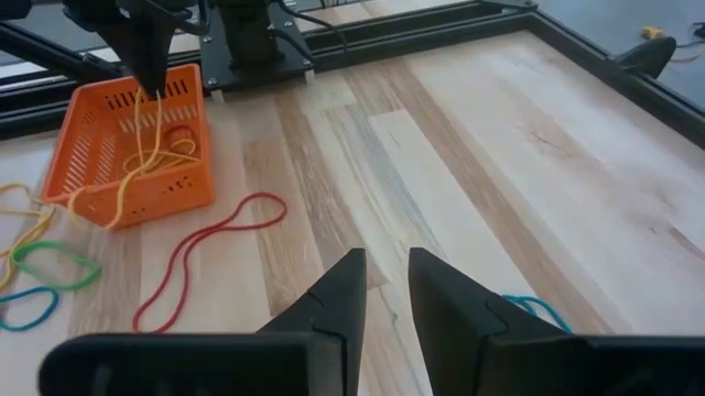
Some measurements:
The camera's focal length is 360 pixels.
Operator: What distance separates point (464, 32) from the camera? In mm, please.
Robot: Depth: 463 mm.
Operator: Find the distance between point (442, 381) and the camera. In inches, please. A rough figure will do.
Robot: It's about 3 in away.
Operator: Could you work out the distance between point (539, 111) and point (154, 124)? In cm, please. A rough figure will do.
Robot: 40 cm
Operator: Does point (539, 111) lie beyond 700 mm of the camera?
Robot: No
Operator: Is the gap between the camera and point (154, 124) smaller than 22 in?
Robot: Yes
